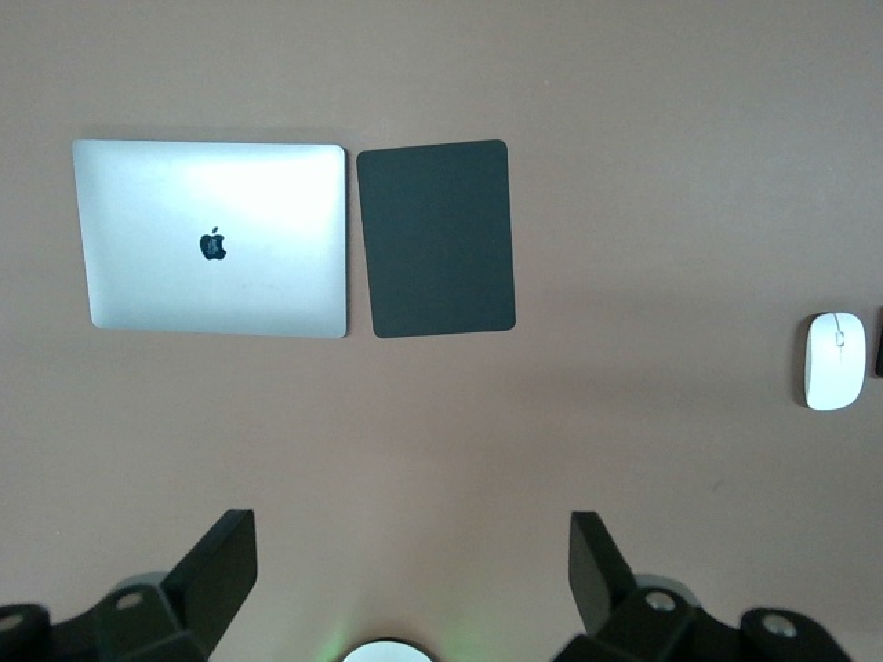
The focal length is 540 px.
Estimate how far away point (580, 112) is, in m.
0.563
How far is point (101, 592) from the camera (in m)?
0.716
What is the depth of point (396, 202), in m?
0.589
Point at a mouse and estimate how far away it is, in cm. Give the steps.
Pixel: (835, 344)
Edges: (832, 408), (838, 313)
Size in the image = √((838 - 832)² + (408 - 313)²) = 95 px
True size ≈ 10.9 cm
Depth = focal length × true size / size in the image = 540 × 10.9 / 95 = 62.0 cm
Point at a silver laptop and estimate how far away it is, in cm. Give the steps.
Pixel: (213, 237)
Edges: (82, 235), (346, 241)
Size in the image = √((346 - 82)² + (241 - 235)²) = 264 px
True size ≈ 31.0 cm
Depth = focal length × true size / size in the image = 540 × 31.0 / 264 = 63.4 cm
